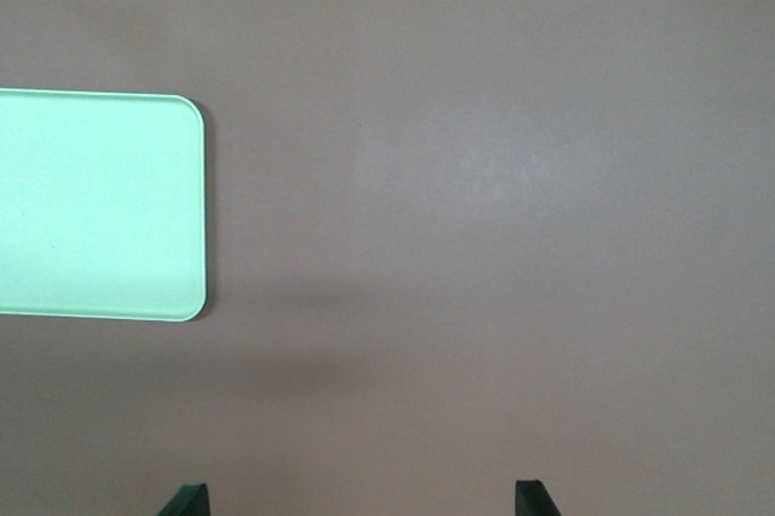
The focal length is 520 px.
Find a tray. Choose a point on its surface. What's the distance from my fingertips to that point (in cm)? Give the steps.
Where the fingertips would meet: pixel (363, 489), depth ≈ 16.4 cm
Tray: pixel (86, 195), depth ≈ 61.8 cm
Forward = object depth − fingertip depth = 61.8 − 16.4 = 45.4 cm
Right of the fingertips ≈ -36.2 cm
Down from the fingertips ≈ -18.7 cm
Distance = √(forward² + right² + down²) = √(45.4² + (-36.2)² + (-18.7)²) = 61.0 cm
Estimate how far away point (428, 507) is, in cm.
67.0
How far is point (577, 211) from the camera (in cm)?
61.0
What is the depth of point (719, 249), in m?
0.613
